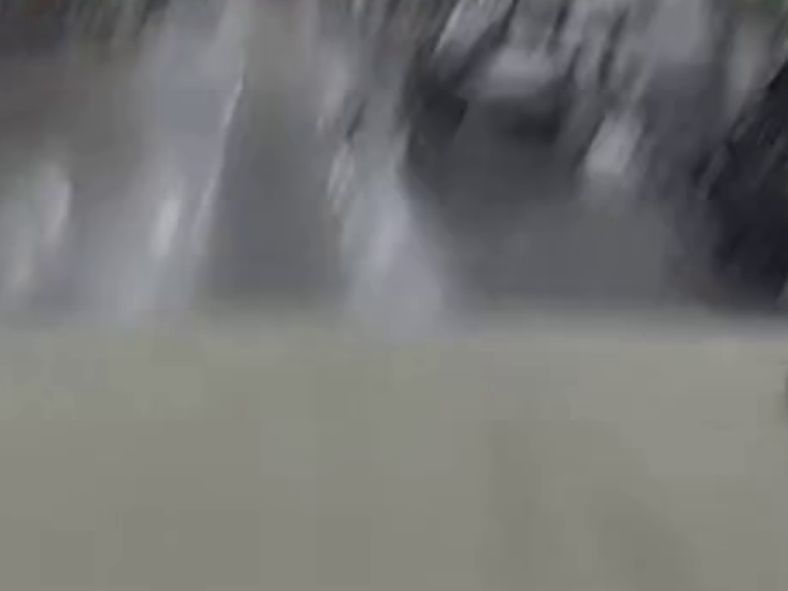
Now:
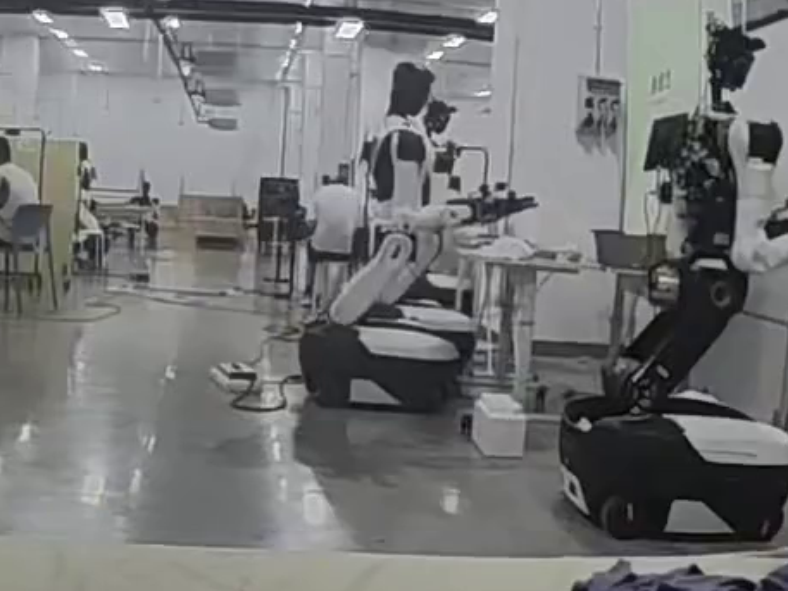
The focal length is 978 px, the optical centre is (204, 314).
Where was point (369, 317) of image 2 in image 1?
[473, 58]
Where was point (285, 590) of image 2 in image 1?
[533, 377]
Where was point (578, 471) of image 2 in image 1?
[714, 220]
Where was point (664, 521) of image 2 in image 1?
out of view
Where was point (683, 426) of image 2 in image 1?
out of view
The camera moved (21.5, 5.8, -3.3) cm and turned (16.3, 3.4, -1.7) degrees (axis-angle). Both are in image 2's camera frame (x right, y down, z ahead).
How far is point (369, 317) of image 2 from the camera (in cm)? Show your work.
Match in image 1: (473, 58)
Lens distortion: too large to triangulate
Depth: about 454.3 cm
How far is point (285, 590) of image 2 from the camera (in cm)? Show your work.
Match in image 1: (533, 377)
Lens distortion: too large to triangulate
Depth: about 104.8 cm
